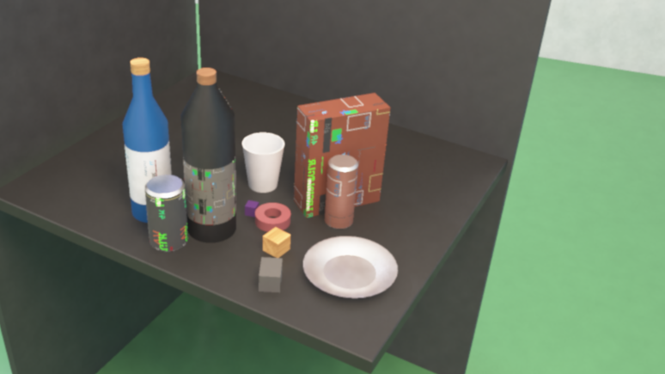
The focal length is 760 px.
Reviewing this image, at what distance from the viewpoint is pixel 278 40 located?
1.784m

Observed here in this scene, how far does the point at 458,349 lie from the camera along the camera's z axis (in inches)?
77.98

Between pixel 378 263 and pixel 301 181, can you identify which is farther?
pixel 301 181

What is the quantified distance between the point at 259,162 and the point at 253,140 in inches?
2.70

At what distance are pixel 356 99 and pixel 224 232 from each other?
0.337 metres

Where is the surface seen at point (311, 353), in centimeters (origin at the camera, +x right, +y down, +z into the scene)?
(-5.8, 46.0, 209.5)

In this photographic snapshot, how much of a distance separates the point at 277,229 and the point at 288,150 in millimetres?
323

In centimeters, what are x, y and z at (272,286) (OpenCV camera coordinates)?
(-9.8, 16.3, 124.3)

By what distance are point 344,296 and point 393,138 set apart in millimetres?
553

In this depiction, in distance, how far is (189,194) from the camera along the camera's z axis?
1.304 metres

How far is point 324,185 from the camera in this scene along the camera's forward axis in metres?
1.400

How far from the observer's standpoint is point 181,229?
4.278 feet

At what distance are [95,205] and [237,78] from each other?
594mm

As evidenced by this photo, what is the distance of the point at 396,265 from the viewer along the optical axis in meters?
1.300

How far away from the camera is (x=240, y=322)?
217.7 centimetres

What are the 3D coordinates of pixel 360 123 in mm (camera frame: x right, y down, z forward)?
(50, -113, 1358)

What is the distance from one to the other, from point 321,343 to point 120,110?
2.790 feet

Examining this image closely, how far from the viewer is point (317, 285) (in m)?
1.244

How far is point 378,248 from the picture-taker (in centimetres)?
133.8
